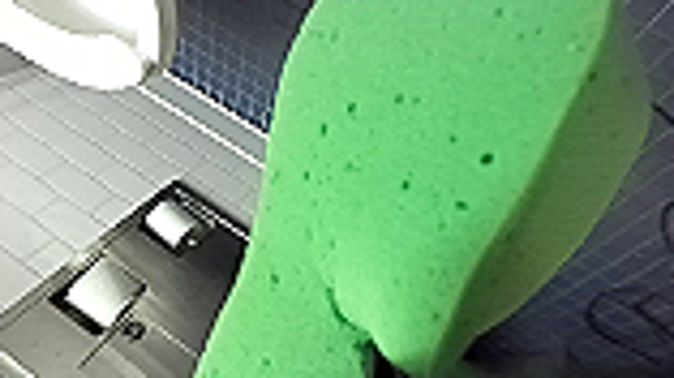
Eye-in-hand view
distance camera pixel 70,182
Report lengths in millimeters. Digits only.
914
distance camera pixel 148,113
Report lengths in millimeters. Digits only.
1100
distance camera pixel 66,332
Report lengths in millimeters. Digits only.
705
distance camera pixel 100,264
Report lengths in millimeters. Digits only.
766
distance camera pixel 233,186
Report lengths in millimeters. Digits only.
1013
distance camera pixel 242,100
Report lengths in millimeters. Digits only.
1102
